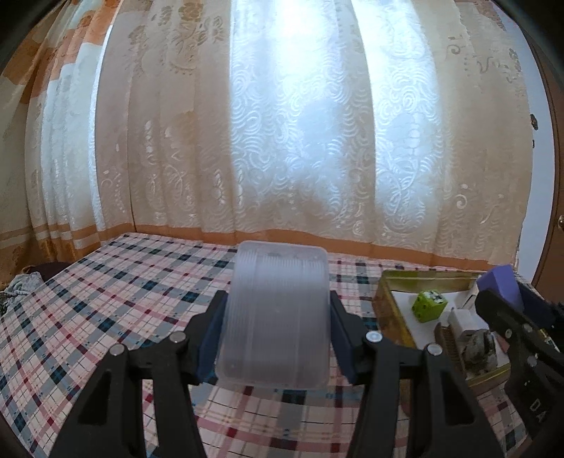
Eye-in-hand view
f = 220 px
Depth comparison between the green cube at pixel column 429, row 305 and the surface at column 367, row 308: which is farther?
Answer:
The surface at column 367, row 308
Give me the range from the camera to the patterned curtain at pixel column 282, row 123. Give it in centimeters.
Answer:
37.4 cm
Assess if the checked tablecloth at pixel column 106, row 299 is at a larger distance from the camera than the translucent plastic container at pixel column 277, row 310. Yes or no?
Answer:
Yes
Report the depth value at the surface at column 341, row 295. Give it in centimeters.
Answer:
30.8 cm
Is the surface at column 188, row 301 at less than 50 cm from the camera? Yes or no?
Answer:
Yes
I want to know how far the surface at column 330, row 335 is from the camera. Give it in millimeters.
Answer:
96 mm
